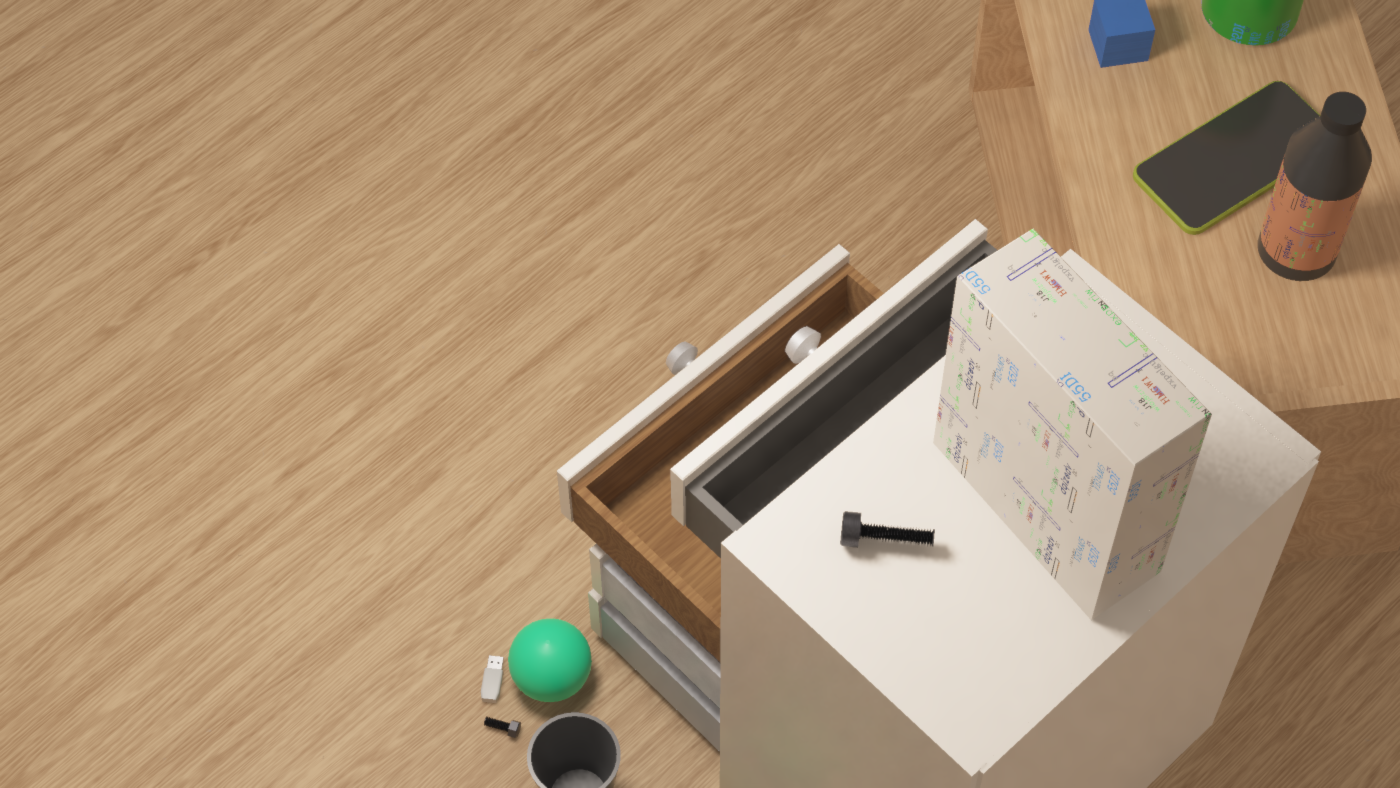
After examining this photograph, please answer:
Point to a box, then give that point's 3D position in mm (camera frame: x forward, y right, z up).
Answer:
(1066,423), at (1527, 216, -17)

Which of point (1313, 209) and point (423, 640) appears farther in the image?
point (423, 640)

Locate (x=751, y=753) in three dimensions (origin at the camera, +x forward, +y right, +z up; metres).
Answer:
(1.912, 0.038, -0.265)

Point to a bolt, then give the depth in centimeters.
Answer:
[878,532], 166.7 centimeters

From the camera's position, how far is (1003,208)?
2.316 meters

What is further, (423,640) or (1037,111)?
(1037,111)

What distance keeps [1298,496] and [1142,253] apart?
0.321 m

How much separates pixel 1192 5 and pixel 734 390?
50.6 centimetres

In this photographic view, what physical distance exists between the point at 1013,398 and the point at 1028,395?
0.071 feet

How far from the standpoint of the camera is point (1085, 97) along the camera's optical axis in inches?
81.76

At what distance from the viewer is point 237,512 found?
2178 millimetres

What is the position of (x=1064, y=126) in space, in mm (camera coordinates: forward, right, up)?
(2062, 290, 213)

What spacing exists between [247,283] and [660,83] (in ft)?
1.400

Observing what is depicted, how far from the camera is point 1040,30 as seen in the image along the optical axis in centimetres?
211.2

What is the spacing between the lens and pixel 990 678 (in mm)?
1630

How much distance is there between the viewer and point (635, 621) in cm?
200.6

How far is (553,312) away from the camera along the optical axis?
7.480 feet

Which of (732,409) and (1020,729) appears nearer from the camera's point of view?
(1020,729)

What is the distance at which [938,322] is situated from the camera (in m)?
1.854
